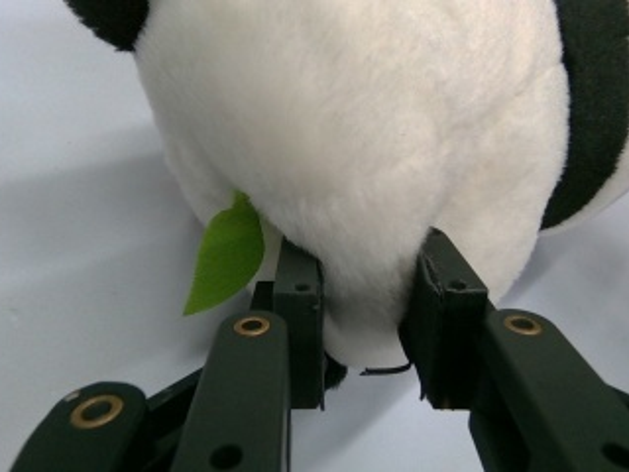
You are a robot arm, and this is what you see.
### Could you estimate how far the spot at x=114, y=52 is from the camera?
6.8 in.

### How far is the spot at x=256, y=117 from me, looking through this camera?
3.5 in.

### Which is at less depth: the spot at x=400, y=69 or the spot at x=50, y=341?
The spot at x=400, y=69.

